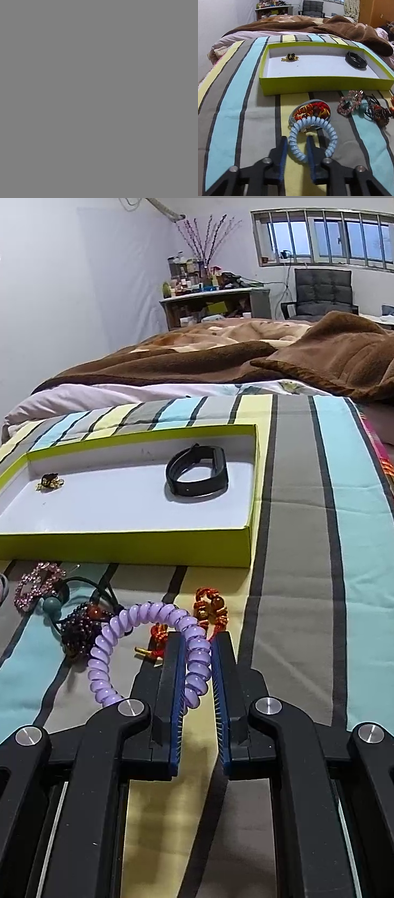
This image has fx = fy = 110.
In this picture, how far from the camera is the spot at pixel column 221, row 121? A rough figure will do. Tell me briefly.
=> Around 136 mm.
How far would I have to move to get from the striped cloth at column 229, row 102 to the spot at pixel column 296, row 180 in a straight line? A rough figure will do. Tell me briefly.
=> ~154 mm
please estimate depth for the striped cloth at column 229, row 102
A rough figure will do. Tell me briefly.
=> Approximately 162 mm.
Estimate the real-world distance between the lime-walled tray at column 326, row 86 and the gold-and-black brooch at column 290, row 57. A rough figure will do. Tell me briefly.
=> Looks like 115 mm.
Give the depth of the gold-and-black brooch at column 290, row 57 relative to the camera. A rough figure will do. Tell me briefly.
=> About 237 mm.
Which sits further from the lens, the spot at pixel column 259, row 29 or the lime-walled tray at column 326, row 86? Tell me briefly.
=> It's the spot at pixel column 259, row 29.
